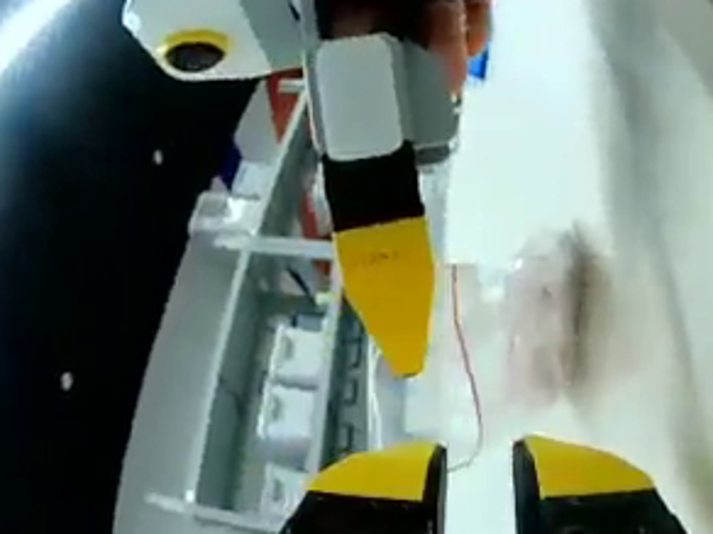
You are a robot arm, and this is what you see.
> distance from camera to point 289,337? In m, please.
2.67
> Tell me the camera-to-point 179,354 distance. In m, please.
3.43
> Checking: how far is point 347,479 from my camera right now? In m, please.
0.10
